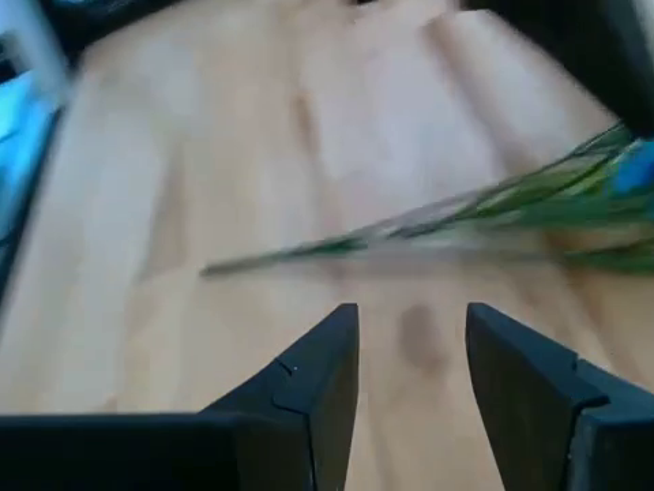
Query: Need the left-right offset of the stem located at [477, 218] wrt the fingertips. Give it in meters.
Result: Best guess: 0.036 m to the right.
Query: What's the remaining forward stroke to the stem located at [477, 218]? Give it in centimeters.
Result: The stem located at [477, 218]: 10.5 cm.
